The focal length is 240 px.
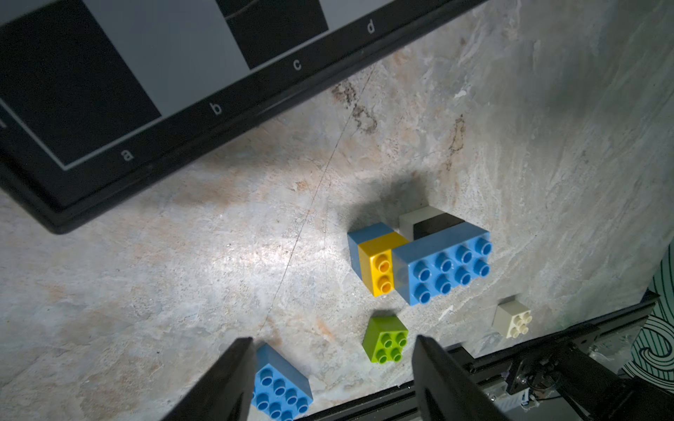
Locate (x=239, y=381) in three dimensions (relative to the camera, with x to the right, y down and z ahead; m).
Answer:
(-0.032, 0.054, 0.081)

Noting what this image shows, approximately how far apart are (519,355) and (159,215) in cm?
45.3

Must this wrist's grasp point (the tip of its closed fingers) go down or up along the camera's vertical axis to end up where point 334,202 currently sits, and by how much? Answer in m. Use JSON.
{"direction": "up", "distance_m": 0.059}

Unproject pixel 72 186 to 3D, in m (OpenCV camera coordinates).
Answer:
(-0.101, -0.010, 0.091)

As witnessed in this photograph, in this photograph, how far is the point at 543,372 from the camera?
0.350 m

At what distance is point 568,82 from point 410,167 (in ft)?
0.579

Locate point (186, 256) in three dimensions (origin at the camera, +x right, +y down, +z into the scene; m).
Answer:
(-0.094, 0.025, 0.152)

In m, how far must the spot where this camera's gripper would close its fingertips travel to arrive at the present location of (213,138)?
0.096

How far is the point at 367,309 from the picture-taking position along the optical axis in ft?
0.713

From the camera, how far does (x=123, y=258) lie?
14.0cm

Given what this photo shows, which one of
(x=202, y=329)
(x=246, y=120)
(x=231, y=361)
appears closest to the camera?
(x=231, y=361)

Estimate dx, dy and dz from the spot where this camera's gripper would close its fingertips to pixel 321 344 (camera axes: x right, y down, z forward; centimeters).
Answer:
(-1.0, 5.9, 11.6)

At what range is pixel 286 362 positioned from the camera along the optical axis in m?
0.200

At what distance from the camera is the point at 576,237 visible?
0.300m

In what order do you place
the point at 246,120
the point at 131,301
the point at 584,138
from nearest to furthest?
the point at 246,120 → the point at 131,301 → the point at 584,138

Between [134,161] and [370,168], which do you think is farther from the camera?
[370,168]

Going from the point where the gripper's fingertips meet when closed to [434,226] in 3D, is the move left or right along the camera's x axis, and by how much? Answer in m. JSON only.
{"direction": "right", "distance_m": 0.074}

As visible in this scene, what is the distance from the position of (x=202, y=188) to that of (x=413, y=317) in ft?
0.726

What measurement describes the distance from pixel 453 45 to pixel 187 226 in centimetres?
21.5

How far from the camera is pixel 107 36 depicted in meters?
0.083

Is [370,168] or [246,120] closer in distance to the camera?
[246,120]

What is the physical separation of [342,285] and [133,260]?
144mm

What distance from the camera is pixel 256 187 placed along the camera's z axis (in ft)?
0.503

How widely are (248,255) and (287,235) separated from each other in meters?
0.029

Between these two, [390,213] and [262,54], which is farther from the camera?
[390,213]

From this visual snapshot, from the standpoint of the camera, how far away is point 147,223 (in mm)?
139

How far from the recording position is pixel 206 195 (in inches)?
5.71
